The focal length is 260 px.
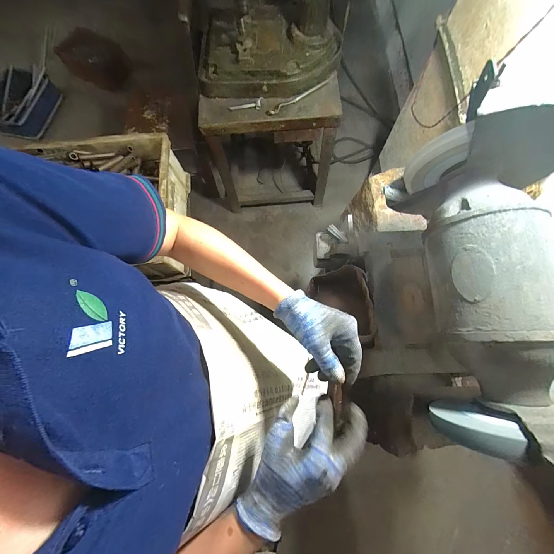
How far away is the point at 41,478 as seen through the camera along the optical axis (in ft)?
0.433

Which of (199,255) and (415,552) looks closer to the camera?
(199,255)

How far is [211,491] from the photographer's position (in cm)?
25.5

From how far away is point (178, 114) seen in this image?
3.748 ft

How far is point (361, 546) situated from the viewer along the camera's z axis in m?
1.165

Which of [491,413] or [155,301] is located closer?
[155,301]

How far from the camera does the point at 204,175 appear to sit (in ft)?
4.566

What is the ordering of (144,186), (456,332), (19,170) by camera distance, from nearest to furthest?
(19,170)
(144,186)
(456,332)

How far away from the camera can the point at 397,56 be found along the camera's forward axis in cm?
168.6

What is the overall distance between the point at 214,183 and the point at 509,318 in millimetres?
1436

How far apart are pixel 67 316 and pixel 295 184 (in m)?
1.612

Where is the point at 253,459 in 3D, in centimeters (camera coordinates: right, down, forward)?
(-3.0, 23.2, 32.4)

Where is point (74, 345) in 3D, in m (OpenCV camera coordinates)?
(-0.125, 0.042, 0.158)

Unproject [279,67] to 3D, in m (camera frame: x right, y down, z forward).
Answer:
(0.007, -0.735, 0.895)

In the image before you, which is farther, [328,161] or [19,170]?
[328,161]

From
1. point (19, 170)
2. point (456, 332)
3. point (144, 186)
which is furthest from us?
point (456, 332)

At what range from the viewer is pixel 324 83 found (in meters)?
0.928

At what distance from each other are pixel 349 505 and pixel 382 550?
188mm

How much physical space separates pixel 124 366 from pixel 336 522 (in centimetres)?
157.8

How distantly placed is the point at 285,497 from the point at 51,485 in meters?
0.216

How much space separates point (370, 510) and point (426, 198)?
4.775ft

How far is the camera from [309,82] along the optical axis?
91.9cm

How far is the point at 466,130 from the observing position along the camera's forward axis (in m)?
0.363
